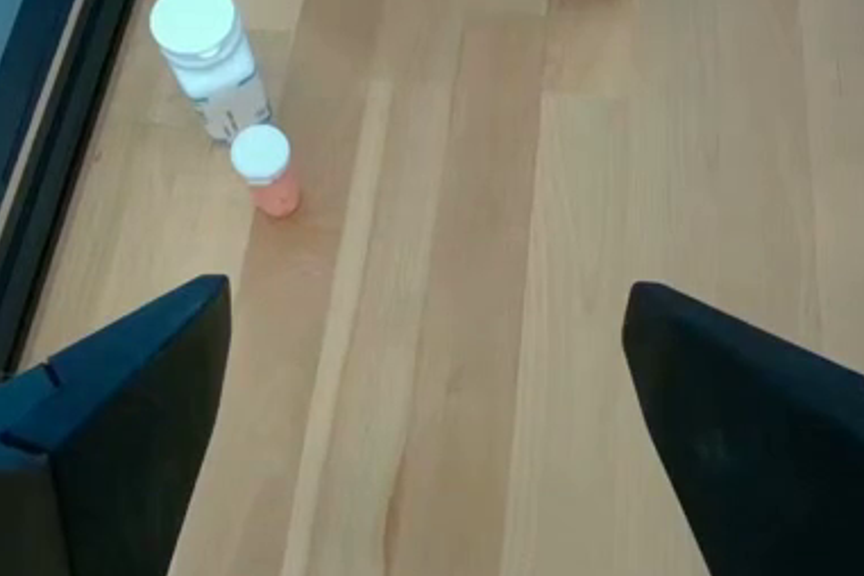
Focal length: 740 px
If the gripper moves 20 inches forward, will its fingertips undershoot the white bottle seen at (200, 32)?
[a] Yes
[b] No
Answer:
b
With the wrist camera held in place, toward which side should the pink bottle seen at (259, 146) be moved to centre it horizontally in the image?
[a] left
[b] right
Answer:
b
Is the end effector's horizontal position to the left of the white bottle seen at (200, 32)?
[a] Yes
[b] No
Answer:
b
